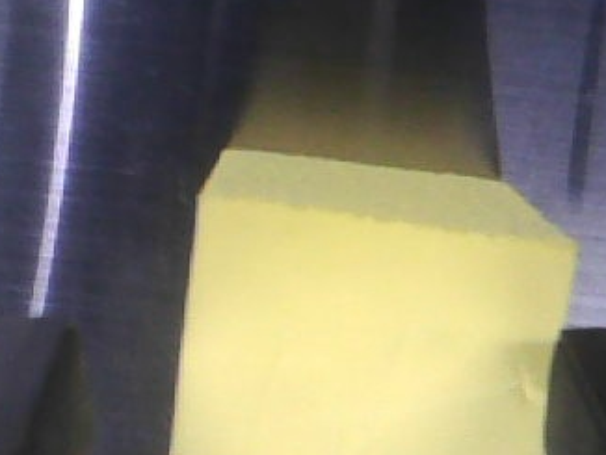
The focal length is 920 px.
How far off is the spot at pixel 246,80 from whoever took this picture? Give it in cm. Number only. 16.8
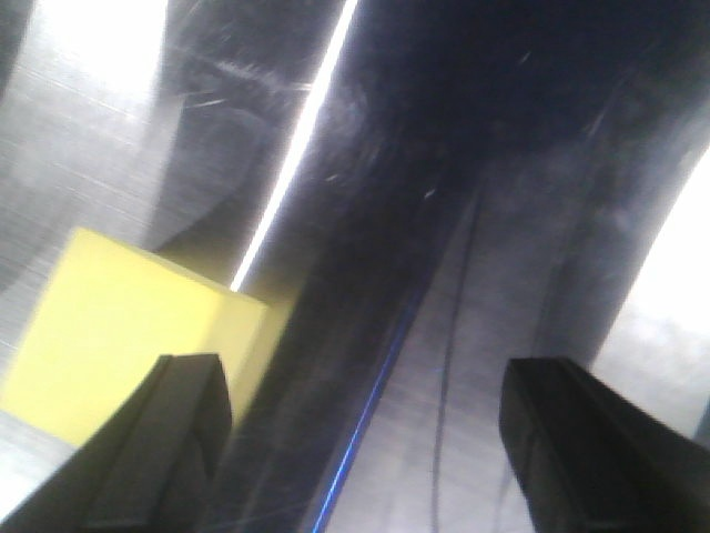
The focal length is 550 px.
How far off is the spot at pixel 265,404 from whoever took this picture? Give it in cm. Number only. 21.8
